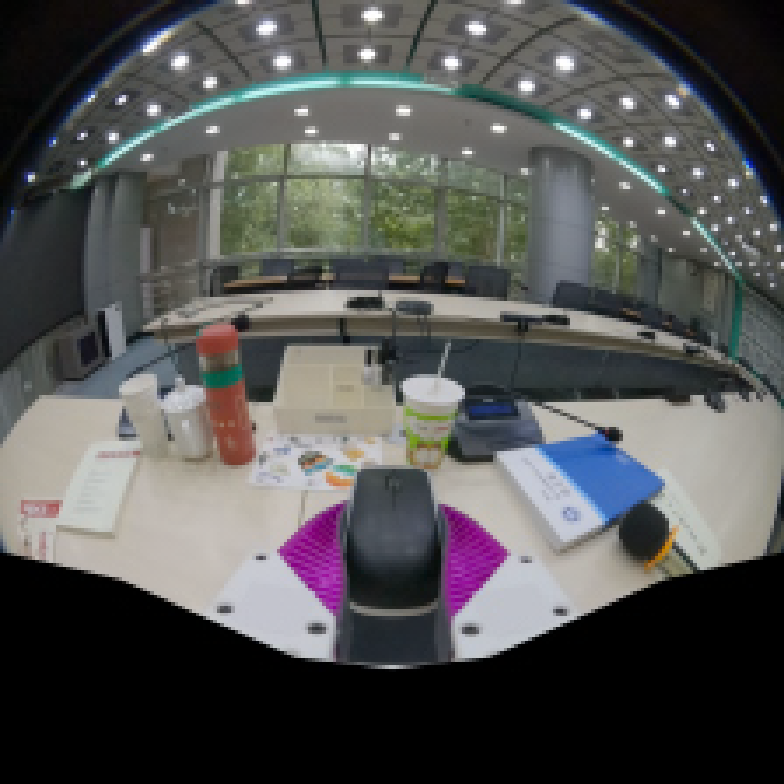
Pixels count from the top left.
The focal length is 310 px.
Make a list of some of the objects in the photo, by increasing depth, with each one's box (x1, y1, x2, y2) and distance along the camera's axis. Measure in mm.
1. red thermos bottle: [196, 326, 256, 466], 370 mm
2. white paper cup: [119, 374, 168, 458], 376 mm
3. blue and white book: [497, 434, 665, 550], 395 mm
4. white ceramic jar: [161, 378, 214, 462], 399 mm
5. white paper cup: [402, 374, 466, 469], 411 mm
6. black foam microphone: [231, 312, 252, 332], 467 mm
7. sticker sheet: [248, 434, 382, 490], 475 mm
8. black conference microphone: [525, 399, 623, 444], 480 mm
9. beige storage box: [273, 346, 396, 434], 569 mm

